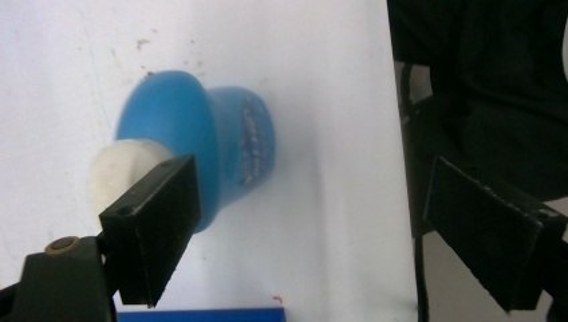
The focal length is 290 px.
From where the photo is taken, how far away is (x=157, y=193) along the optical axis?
0.239 feet

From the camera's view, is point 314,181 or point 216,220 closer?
point 314,181

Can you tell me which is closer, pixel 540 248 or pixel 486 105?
pixel 540 248

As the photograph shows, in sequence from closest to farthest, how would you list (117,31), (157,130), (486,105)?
(157,130) < (117,31) < (486,105)

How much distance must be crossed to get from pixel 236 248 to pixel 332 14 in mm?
255

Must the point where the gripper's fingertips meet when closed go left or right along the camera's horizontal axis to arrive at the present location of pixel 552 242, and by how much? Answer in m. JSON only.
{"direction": "right", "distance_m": 0.048}

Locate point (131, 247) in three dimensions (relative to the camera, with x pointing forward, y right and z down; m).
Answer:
(0.065, -0.034, 0.019)

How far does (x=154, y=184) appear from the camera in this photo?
7.6cm

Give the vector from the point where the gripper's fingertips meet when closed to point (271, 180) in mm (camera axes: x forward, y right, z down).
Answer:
(185, -23, 12)

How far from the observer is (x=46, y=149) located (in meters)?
0.330

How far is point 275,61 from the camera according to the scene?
28.1 centimetres

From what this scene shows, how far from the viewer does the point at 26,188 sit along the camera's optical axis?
0.342 metres

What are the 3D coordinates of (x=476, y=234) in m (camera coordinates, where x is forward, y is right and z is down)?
(0.079, 0.053, 0.020)

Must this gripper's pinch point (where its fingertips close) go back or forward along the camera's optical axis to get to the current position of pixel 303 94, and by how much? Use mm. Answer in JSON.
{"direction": "forward", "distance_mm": 168}

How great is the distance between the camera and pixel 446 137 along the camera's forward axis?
384mm

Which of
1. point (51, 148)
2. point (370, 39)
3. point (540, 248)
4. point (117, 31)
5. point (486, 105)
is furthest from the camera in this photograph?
point (486, 105)

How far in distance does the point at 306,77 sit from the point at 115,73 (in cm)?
20.0

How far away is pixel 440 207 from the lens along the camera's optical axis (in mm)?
96

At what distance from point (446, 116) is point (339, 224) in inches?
8.93

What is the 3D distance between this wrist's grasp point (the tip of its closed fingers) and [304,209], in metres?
0.191

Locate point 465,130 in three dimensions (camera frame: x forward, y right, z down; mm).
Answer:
(371, 232, -39)

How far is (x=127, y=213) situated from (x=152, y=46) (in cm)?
28.3

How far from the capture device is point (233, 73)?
0.288 meters

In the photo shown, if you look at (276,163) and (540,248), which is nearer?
(540,248)

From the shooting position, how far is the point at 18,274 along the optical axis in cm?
36.4

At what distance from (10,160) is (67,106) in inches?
4.10

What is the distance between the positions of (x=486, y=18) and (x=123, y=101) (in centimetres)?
41.6
